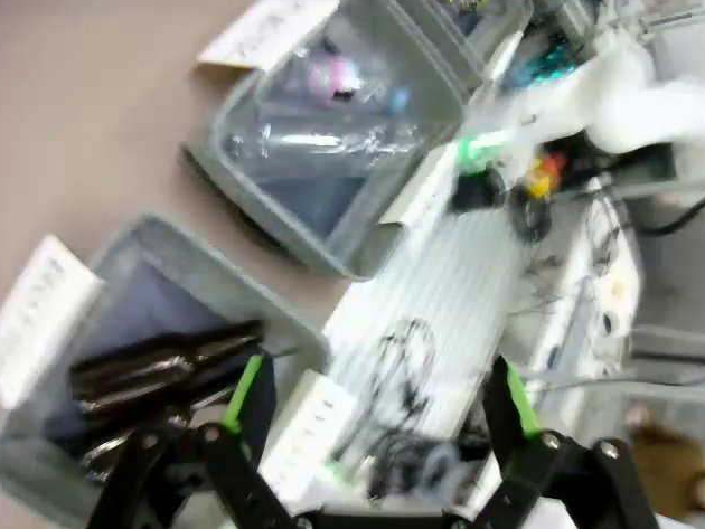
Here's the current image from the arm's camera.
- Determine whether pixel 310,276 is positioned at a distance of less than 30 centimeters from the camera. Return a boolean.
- false
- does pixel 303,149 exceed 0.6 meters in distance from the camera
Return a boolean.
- false
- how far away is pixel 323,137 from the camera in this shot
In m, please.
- 0.468 meters
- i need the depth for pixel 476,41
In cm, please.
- 61.4 centimeters
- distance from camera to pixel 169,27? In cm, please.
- 36.4 centimeters
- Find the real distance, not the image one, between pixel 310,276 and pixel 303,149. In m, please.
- 0.149 meters
